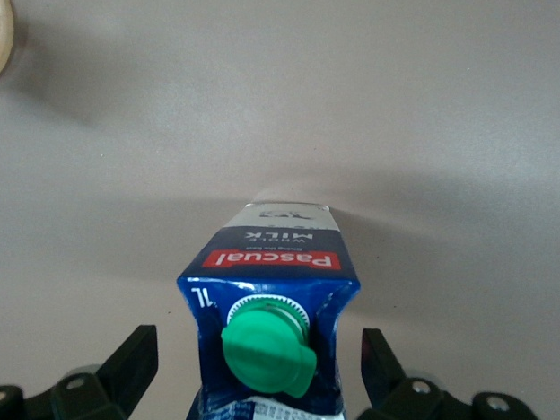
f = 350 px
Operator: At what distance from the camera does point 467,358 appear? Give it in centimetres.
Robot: 33.2 cm
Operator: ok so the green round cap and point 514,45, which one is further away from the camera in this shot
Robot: point 514,45
